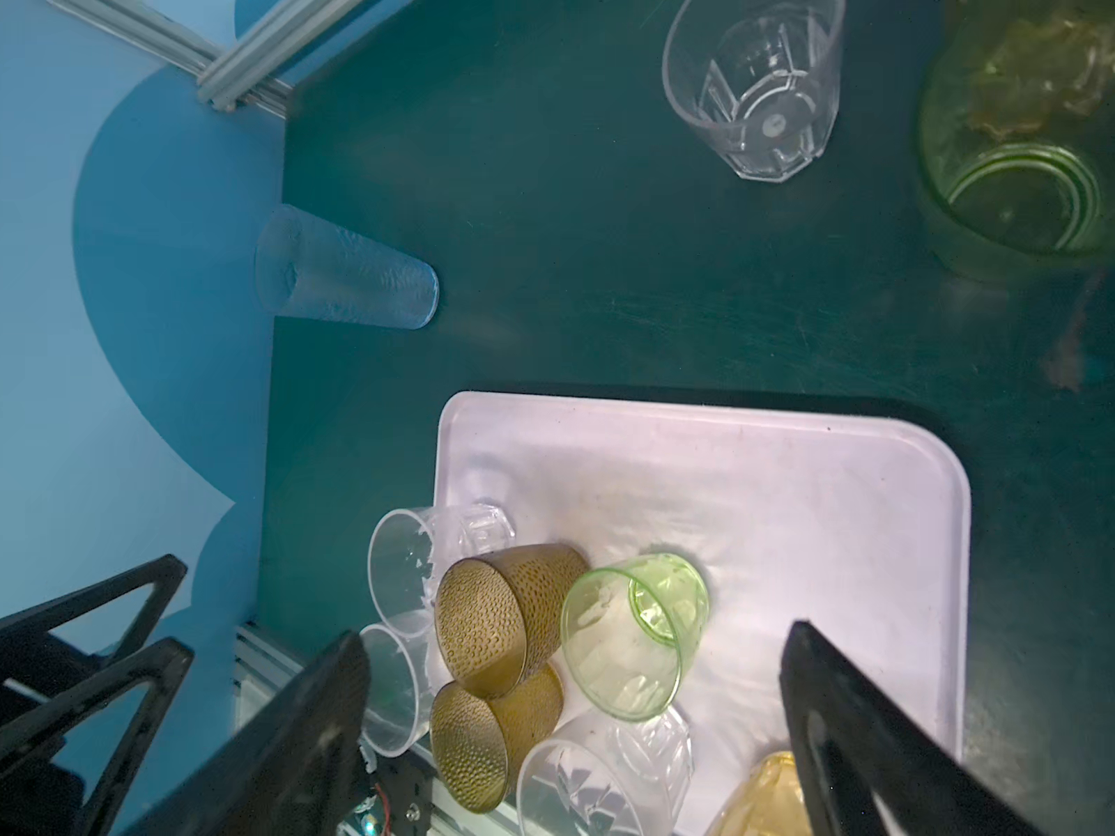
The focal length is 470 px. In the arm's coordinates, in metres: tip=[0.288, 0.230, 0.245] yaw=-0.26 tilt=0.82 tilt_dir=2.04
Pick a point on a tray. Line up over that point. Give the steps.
Tray: at (813, 512)
Where the gripper would land: (780, 508)
Error right in the picture ≈ 0.018 m
Error up in the picture ≈ 0.000 m
Picture right, in the arm's axes = (cos(yaw), sin(yaw)) = (cos(-0.26), sin(-0.26)) = (0.966, -0.257)
Picture up, in the arm's axes = (-sin(yaw), cos(yaw)) = (0.257, 0.966)
Move = error right × picture right + error up × picture up = 0.018 × (0.966, -0.257) + 0.000 × (0.257, 0.966) = (0.017, -0.005) m
New position = tip + move = (0.288, 0.230) + (0.017, -0.005) = (0.305, 0.225) m
Distance to move = √(0.017² + (-0.005)²) = 0.018 m
Lined up before moving (within 0.02 m)? 0.018 < 0.02, so yes
